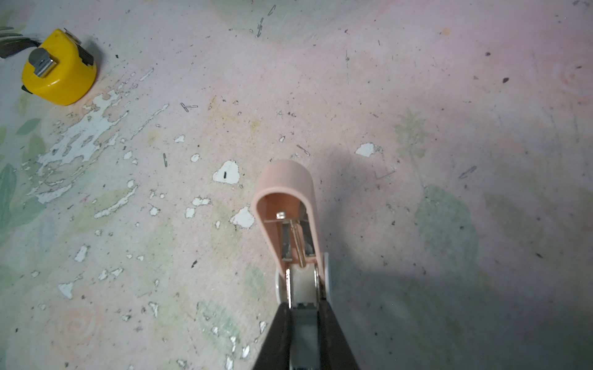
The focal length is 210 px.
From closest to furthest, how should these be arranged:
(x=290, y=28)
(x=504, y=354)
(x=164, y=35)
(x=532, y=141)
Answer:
1. (x=504, y=354)
2. (x=532, y=141)
3. (x=290, y=28)
4. (x=164, y=35)

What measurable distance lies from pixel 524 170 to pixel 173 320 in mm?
234

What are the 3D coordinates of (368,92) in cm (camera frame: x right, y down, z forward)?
(5.0, -7.0, 15.3)

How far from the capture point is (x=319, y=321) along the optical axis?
0.288ft

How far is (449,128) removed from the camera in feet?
0.449

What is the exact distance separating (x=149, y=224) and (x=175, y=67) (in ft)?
0.445

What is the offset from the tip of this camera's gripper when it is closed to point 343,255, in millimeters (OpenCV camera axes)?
(27, -15, 34)

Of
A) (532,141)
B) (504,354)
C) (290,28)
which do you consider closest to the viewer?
(504,354)

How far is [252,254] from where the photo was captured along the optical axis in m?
0.137

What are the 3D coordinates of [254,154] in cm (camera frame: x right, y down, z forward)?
(-3.5, -2.7, 15.6)

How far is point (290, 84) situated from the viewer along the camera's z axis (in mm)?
167

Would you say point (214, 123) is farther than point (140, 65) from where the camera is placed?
No

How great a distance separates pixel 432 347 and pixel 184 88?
0.816 ft

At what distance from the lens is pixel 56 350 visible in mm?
143

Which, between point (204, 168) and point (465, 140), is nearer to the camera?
point (465, 140)

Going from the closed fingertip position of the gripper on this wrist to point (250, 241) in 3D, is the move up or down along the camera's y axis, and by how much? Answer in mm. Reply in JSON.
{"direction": "up", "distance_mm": 20}

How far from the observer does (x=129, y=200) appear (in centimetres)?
16.4

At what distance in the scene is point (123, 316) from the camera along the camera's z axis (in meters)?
0.141

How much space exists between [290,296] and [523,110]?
0.580ft

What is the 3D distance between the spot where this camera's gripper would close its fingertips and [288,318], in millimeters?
15

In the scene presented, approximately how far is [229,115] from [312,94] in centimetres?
6.9

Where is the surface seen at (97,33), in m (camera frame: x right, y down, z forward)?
(-0.220, -0.162, 0.226)

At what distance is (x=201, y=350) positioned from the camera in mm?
127

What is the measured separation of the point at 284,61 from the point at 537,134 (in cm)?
17.8

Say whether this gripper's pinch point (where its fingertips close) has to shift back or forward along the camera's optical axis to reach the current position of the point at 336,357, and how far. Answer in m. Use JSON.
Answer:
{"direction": "back", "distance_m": 0.030}

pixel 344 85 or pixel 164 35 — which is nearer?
pixel 344 85

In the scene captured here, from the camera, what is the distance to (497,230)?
0.118m
